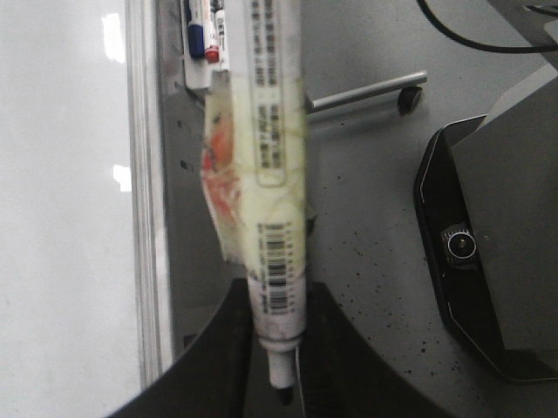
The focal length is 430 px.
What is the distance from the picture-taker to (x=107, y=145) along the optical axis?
258mm

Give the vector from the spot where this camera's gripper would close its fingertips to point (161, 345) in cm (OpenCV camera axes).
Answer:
(-6.4, 5.1, 12.1)

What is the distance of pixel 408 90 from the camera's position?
1.064m

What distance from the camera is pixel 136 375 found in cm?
23.0

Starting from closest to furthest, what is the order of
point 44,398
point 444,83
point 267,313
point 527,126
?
1. point 267,313
2. point 44,398
3. point 527,126
4. point 444,83

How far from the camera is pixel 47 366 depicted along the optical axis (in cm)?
21.4

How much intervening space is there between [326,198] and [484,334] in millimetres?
458

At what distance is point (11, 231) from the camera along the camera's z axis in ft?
0.735

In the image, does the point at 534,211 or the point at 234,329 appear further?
the point at 534,211

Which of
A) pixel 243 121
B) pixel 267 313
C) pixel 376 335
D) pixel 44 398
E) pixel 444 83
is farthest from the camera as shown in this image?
pixel 444 83

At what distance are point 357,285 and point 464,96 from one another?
1.718 ft

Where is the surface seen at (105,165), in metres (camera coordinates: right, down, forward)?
(-0.103, -0.016, 0.254)

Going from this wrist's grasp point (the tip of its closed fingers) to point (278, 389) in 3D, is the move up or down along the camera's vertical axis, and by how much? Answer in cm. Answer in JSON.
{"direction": "down", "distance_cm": 2.5}

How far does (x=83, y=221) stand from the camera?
0.240 metres

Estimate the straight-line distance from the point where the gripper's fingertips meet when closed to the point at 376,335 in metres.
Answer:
0.947

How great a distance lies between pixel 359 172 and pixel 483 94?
344 mm

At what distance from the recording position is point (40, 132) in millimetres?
244

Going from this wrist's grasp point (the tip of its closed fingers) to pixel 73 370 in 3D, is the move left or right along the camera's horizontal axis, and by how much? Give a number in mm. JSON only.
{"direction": "left", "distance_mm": 103}

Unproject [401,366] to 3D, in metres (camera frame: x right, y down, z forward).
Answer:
(0.269, 0.386, 0.958)

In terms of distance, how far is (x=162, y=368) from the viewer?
234 millimetres

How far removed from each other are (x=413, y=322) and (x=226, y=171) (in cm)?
97.5

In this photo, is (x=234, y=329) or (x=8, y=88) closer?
(x=234, y=329)

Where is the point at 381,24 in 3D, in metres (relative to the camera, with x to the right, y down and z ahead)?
(0.272, -0.446, 1.157)

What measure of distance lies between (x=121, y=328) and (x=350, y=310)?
0.849 meters

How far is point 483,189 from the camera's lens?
2.386ft

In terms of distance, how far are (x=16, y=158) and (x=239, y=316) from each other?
0.201m

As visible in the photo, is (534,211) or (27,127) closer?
(27,127)
